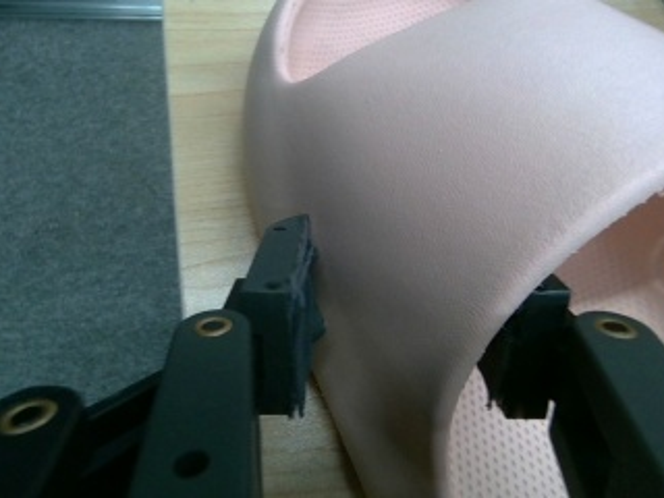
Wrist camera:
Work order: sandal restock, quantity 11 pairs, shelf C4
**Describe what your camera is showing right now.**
A pale pink slipper-like shoe with a dimpled insole rests on a light wood-grain surface, with my black gripper fingers on either side of its upper and a grey carpet-like area to the left.

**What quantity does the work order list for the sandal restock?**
The work order lists 11 pairs.

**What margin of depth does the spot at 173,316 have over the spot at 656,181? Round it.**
~27 inches

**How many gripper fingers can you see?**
Two fingers.

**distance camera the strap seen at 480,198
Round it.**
~3 inches

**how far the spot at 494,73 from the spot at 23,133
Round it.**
~38 inches

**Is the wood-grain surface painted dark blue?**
No, it's light tan.

